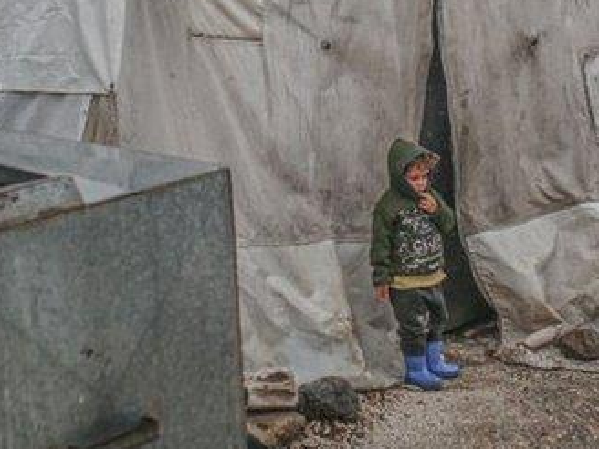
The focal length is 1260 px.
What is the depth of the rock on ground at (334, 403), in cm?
487.1
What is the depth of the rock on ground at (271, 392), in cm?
475.8
